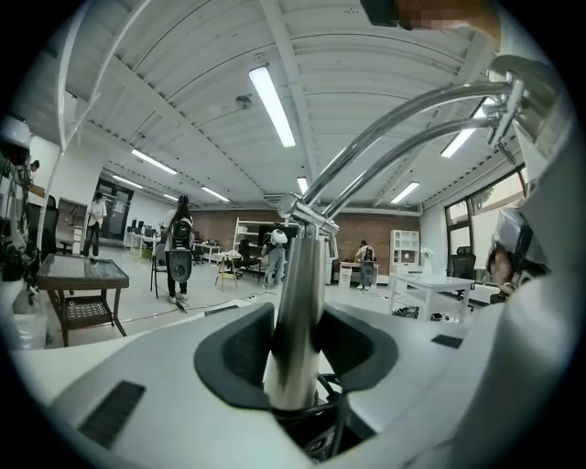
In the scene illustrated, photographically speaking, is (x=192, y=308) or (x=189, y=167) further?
(x=189, y=167)

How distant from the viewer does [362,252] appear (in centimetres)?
396.7

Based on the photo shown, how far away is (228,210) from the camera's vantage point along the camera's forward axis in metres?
5.19

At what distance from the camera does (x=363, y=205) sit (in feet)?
14.34

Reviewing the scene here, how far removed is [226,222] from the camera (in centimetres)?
512.4

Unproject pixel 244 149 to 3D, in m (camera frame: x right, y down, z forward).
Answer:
(-0.968, -1.713, 2.538)

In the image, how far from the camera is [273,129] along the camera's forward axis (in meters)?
1.98

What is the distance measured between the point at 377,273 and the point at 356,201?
2.47 m

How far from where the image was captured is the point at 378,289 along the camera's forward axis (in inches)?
134.11

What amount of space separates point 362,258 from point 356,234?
3.114ft

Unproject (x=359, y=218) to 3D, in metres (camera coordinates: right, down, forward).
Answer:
(2.355, -0.473, 4.438)

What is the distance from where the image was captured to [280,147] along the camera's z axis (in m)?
2.44

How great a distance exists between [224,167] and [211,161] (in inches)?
14.49

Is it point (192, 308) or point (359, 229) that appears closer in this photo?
point (192, 308)

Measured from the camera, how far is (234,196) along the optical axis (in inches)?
192.86

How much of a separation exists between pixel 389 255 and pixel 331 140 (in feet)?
13.37

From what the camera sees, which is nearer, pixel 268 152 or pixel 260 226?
pixel 268 152

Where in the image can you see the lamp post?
(299,267)
